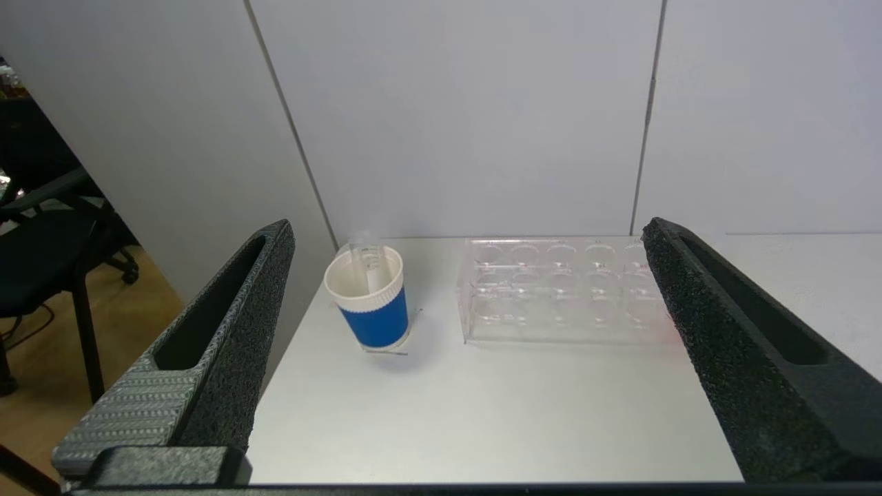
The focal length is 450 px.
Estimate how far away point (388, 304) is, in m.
0.446
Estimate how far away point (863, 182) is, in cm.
47.8
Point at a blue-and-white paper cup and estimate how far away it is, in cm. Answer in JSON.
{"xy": [375, 312], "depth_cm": 44.4}
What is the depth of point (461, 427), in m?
0.405
